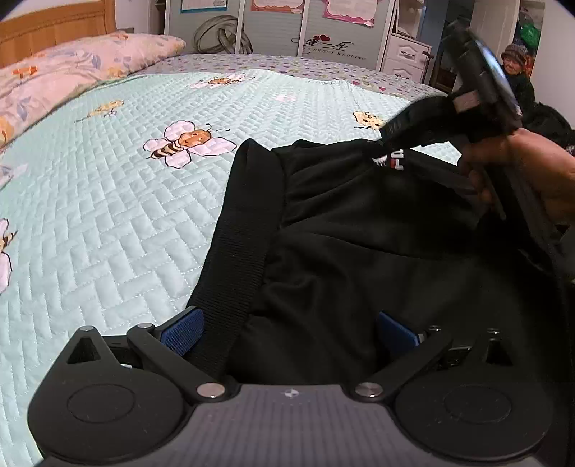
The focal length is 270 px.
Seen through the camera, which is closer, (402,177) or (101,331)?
(101,331)

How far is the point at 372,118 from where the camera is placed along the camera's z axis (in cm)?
49.5

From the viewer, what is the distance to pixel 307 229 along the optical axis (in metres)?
0.203

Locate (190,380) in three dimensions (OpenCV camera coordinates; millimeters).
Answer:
(-29, 38, 66)

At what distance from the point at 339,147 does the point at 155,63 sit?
134.0cm

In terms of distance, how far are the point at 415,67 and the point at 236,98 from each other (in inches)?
95.03

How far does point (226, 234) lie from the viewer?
0.637ft

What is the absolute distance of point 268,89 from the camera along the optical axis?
554mm

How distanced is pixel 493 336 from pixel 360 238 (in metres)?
0.133

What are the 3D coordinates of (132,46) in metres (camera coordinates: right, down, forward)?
(-0.781, -0.974, 0.854)

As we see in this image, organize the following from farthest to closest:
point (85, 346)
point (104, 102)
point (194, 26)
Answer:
point (194, 26)
point (104, 102)
point (85, 346)

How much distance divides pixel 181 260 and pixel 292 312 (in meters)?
0.089

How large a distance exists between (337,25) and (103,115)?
2.322 metres

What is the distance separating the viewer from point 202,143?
320 mm

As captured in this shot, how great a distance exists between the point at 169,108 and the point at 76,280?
15.85 inches

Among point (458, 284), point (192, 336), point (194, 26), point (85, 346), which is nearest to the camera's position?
point (85, 346)

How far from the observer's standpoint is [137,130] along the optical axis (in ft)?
1.137

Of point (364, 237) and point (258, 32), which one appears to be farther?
point (258, 32)

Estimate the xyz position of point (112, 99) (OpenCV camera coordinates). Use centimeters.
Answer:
(-45.9, -37.5, 49.6)

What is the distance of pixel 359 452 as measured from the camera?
40 millimetres

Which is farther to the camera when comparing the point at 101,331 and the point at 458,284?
the point at 458,284

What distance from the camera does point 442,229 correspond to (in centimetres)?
22.2

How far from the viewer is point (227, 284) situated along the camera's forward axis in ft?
0.540
